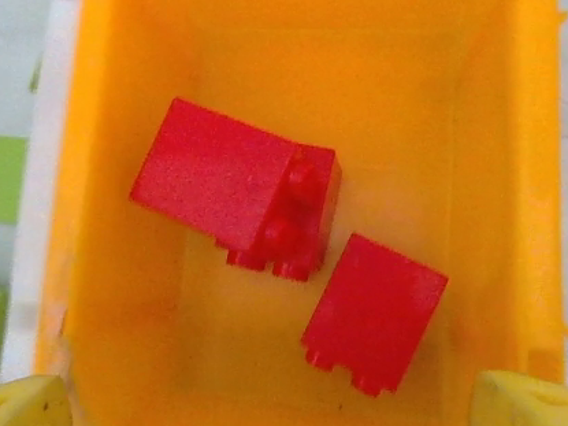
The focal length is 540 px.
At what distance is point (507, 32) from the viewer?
0.131 m

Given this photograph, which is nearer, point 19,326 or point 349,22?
point 19,326

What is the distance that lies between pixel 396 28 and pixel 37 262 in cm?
14.5

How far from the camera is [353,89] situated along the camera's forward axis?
0.677ft

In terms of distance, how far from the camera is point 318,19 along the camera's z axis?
194 millimetres

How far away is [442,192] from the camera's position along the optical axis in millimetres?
197

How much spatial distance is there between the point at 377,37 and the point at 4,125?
161 millimetres

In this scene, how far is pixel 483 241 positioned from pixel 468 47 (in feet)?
0.220

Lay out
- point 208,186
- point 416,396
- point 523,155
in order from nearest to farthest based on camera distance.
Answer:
1. point 523,155
2. point 208,186
3. point 416,396

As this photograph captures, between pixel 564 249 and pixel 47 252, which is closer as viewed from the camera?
pixel 47 252

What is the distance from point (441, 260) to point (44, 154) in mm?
135

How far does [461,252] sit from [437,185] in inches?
1.19

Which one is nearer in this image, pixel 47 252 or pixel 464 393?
pixel 47 252

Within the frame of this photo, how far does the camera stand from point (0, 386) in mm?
83

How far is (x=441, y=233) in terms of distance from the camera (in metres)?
0.195

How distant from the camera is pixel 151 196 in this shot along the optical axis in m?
0.145

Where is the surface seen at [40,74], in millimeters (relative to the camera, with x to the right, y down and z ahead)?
(-66, -38, 142)

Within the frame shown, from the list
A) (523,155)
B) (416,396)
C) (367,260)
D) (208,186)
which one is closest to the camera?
(523,155)

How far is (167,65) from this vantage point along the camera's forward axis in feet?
0.592

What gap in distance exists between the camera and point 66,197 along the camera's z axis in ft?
0.442

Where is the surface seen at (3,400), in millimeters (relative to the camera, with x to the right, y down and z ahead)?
(-42, 28, 79)

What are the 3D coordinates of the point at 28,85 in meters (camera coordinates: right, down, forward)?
(-0.112, -0.056, 0.227)

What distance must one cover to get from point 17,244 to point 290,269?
0.260ft
